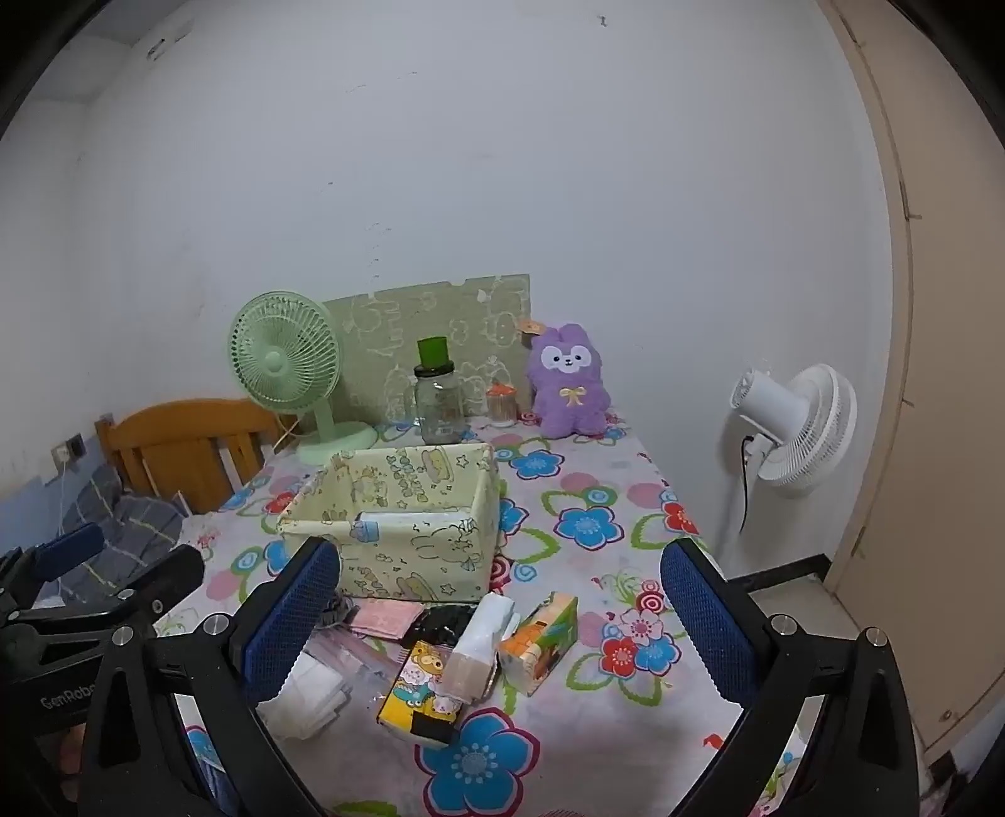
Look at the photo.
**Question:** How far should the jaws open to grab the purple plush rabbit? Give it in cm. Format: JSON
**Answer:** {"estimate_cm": 12}

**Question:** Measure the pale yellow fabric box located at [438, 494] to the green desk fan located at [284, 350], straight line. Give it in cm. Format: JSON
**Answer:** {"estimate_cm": 35}

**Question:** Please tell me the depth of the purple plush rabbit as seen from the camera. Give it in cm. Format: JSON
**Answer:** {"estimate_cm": 67}

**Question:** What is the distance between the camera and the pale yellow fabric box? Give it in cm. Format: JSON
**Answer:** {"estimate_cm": 46}

